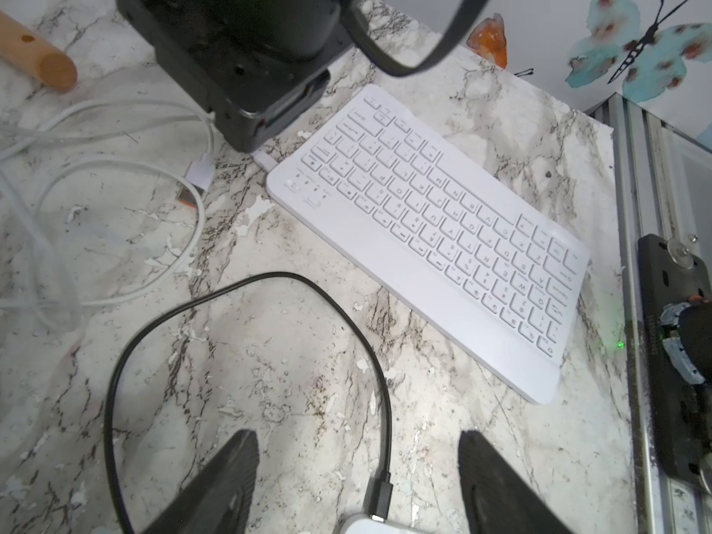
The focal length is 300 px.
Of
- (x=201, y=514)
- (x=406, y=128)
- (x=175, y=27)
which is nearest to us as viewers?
(x=201, y=514)

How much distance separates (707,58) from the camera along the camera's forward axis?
0.345m

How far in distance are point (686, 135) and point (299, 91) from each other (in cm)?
53.9

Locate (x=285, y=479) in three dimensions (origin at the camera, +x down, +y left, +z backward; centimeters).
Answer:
(10.6, 3.8, -15.8)

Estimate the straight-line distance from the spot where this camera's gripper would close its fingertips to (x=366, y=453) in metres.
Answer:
0.092

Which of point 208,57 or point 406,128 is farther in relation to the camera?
point 406,128

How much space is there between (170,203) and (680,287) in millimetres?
427

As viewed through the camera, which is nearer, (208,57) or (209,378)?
(208,57)

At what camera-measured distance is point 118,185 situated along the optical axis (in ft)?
0.635

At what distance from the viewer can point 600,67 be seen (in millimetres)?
381

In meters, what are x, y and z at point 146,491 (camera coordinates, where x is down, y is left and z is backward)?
(0.102, 0.102, -0.143)

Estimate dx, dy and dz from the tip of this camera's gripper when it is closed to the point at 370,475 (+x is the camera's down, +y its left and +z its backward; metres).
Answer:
(0.060, -0.008, -0.074)

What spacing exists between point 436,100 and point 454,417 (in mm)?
269

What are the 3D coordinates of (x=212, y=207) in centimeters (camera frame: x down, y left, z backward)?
(-3.8, 9.7, -20.3)

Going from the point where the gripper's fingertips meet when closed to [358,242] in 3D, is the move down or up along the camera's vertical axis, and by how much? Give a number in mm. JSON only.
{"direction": "up", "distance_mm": 68}

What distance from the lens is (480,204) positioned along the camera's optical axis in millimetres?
260

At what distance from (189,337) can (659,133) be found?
0.557 m

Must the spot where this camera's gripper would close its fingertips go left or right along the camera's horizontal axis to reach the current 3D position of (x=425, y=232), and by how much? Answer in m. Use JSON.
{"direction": "right", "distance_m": 0.054}

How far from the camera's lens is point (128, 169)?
19.9 centimetres

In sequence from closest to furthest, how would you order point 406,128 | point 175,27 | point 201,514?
point 201,514 → point 175,27 → point 406,128

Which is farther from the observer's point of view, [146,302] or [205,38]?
[146,302]

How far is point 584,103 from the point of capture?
1.363ft

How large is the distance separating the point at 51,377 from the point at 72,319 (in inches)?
1.10

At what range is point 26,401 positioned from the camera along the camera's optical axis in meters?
0.144

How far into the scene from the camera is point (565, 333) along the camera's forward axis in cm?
23.2

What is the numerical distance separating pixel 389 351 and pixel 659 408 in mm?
215

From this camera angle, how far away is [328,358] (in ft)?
0.611
